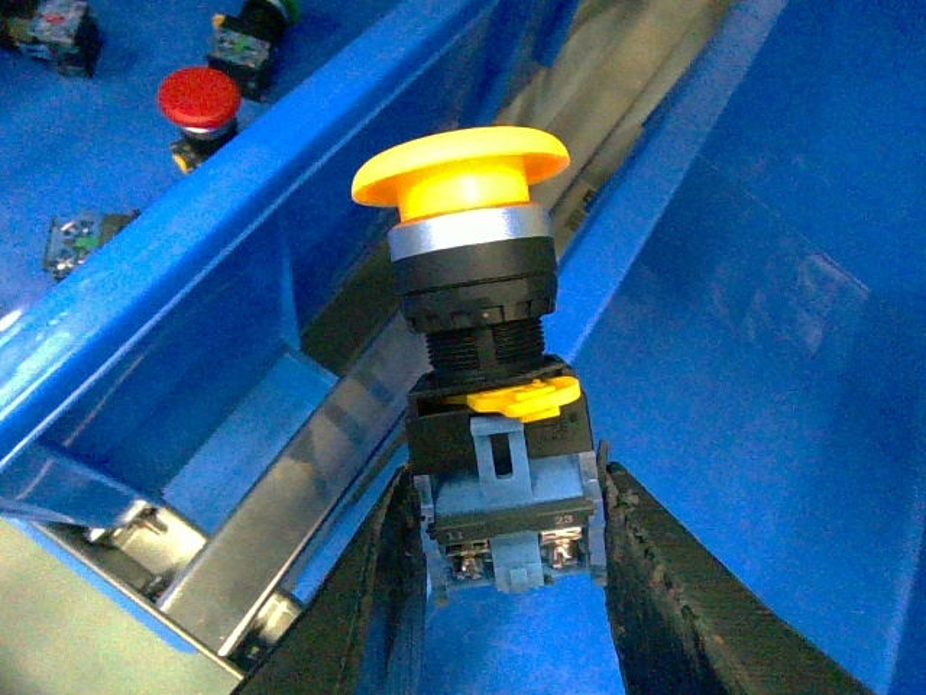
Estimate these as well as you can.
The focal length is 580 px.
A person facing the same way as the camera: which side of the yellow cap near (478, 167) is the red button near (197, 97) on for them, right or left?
left
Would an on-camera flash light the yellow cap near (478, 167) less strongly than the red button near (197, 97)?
no
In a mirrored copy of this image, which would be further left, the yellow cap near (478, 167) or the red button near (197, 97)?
the yellow cap
